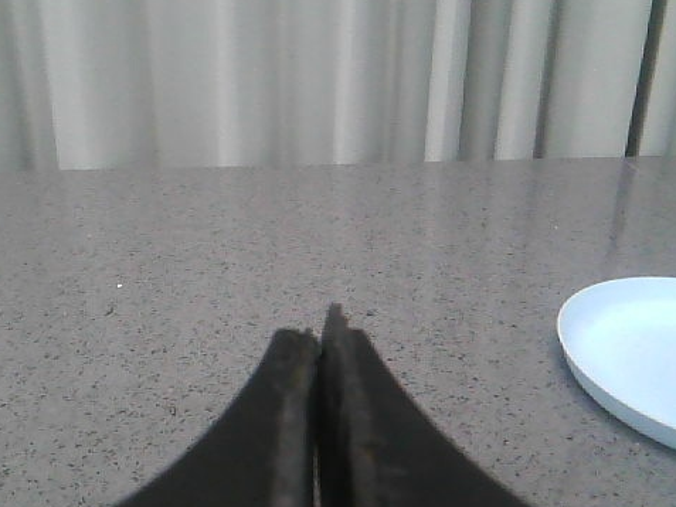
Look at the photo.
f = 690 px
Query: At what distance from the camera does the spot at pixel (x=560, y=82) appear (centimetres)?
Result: 81.5 centimetres.
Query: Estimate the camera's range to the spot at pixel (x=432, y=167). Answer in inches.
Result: 30.9 inches.
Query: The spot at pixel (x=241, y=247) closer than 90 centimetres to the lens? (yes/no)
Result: Yes.
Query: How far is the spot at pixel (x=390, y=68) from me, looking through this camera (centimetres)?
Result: 77.7 centimetres.
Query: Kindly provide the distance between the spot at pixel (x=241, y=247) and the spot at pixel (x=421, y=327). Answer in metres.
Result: 0.186 metres.
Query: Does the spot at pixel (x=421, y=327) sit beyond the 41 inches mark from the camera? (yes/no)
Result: No.
